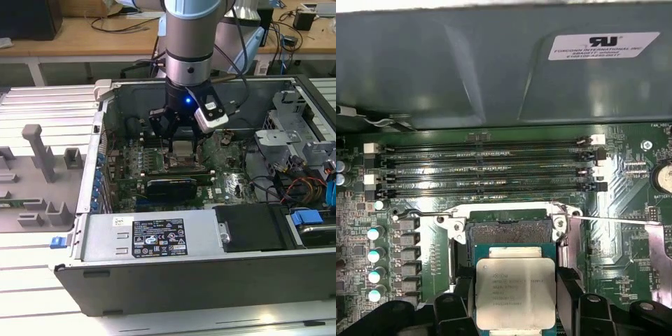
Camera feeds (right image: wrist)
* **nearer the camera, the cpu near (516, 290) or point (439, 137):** the cpu near (516, 290)
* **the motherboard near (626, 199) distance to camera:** 0.196m
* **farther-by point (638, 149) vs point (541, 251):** 0.041m
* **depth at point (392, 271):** 0.191m
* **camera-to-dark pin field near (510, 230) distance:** 0.188m
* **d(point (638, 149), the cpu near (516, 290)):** 0.129m
